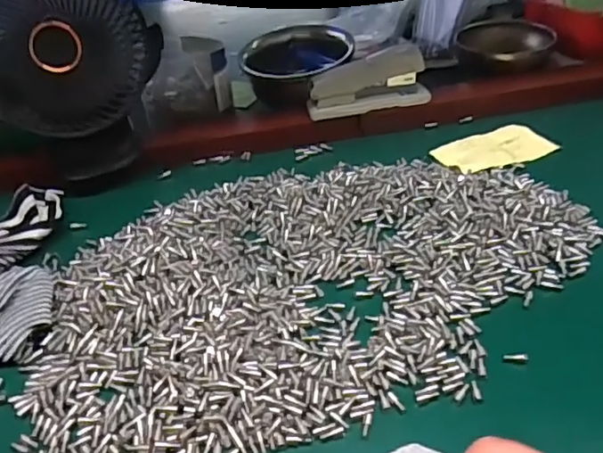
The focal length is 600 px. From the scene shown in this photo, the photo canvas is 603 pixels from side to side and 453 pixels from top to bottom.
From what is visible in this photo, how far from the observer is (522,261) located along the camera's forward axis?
17.29 inches

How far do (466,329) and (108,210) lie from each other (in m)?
0.344

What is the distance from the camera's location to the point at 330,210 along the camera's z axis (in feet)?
1.654

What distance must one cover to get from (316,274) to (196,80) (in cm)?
29.7

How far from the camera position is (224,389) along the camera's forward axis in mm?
360

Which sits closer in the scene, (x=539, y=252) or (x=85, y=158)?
(x=539, y=252)

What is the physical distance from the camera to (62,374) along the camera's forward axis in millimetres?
391

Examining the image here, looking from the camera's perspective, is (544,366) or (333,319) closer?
(544,366)

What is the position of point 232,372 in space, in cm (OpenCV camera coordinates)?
(-4.2, 9.0, 37.0)

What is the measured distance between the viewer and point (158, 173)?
0.595 m

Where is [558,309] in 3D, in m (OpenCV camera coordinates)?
(0.173, 0.056, 0.404)

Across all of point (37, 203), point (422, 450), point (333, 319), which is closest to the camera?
point (422, 450)

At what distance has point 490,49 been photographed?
28.17 inches

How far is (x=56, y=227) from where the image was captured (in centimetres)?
52.5

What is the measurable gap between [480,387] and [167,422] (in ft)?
0.606

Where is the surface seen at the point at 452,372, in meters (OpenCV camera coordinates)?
(0.091, 0.088, 0.363)

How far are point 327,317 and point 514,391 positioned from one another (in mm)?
127

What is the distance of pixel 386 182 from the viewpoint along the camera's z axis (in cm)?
52.6

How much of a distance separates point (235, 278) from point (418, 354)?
0.479ft

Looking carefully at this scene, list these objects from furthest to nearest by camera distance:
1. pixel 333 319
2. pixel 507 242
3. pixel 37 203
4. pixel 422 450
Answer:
pixel 37 203 → pixel 507 242 → pixel 333 319 → pixel 422 450

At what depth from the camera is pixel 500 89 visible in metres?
0.701

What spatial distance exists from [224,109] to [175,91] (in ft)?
0.178

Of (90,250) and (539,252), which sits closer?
(539,252)
